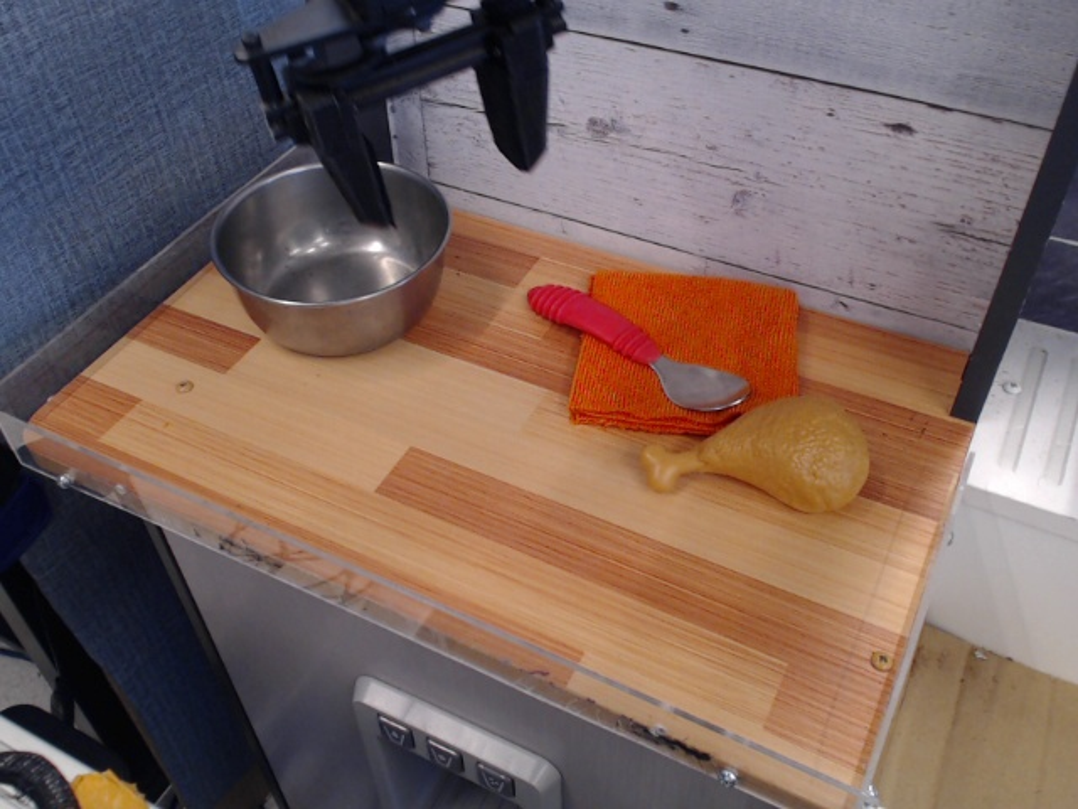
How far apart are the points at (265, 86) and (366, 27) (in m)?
0.035
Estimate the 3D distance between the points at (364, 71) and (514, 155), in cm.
6.3
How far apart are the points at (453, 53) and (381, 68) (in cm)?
2.4
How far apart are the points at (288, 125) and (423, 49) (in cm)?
4.8
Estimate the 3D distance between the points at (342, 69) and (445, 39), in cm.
3.4
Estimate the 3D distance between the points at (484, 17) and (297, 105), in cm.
6.7
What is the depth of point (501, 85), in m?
0.339
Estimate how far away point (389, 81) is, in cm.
31.8
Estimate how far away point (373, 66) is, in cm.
31.5
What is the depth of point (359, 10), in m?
0.299
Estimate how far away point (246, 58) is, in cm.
29.5
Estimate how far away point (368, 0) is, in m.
0.293
